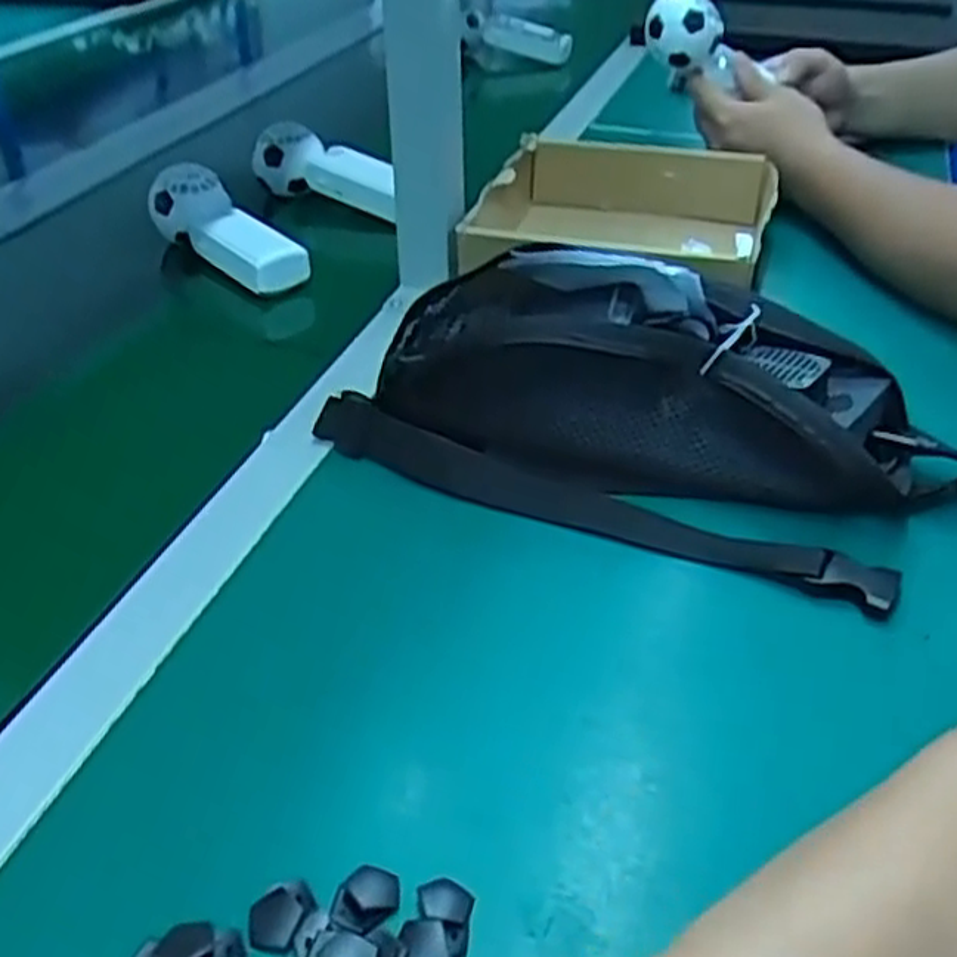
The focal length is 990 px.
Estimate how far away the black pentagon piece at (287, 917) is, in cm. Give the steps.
Edge pixels: (283, 883), (282, 955)
Actual size ≈ 2.4 cm
Size in pixels = √((283 − 282)² + (955 − 883)²) = 72 px
Distance = focal length × actual size ÷ size in pixels = 990 × 2.4 ÷ 72 = 33.0 cm
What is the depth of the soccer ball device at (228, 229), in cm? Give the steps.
Edge pixels: (157, 174), (293, 289)
Actual size ≈ 13.5 cm
Size in pixels = √((293 − 157)² + (289 − 174)²) = 178 px
Distance = focal length × actual size ÷ size in pixels = 990 × 13.5 ÷ 178 = 75.1 cm
